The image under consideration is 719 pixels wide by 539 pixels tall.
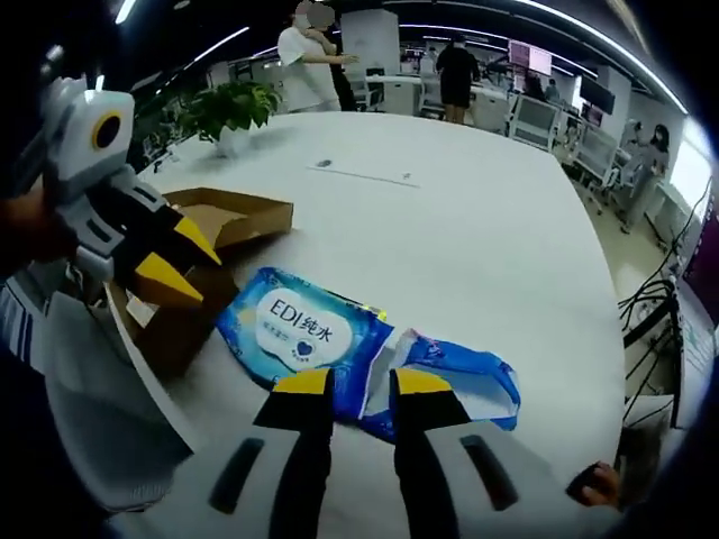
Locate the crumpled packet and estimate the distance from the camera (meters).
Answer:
[466,376], 0.166 meters

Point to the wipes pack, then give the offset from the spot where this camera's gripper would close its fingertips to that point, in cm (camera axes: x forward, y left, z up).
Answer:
[298,326], offset (10.4, 7.5, -0.6)

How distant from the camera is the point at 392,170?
0.511m

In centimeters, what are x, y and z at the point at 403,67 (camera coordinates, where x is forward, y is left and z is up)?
(387.0, -97.8, 444.9)

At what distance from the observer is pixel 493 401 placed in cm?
15.3

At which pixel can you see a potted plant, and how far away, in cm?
(230, 112), 57.6 cm

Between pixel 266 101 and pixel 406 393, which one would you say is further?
pixel 266 101

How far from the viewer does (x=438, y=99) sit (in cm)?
236.3

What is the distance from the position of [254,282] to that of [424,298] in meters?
0.208

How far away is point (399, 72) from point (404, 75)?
0.177m

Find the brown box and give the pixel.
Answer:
[219, 225]

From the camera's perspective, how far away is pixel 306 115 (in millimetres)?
1027

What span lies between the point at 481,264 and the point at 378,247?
0.156 metres

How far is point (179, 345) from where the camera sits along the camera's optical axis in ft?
0.736

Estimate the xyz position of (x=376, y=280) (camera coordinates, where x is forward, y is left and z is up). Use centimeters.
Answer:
(30.8, -2.2, -1.9)

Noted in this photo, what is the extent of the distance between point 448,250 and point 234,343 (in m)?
0.309

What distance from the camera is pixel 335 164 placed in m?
0.550

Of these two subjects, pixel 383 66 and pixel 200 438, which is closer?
pixel 200 438

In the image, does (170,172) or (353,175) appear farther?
(170,172)

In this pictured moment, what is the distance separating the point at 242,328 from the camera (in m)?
0.232

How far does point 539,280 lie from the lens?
28.3 centimetres
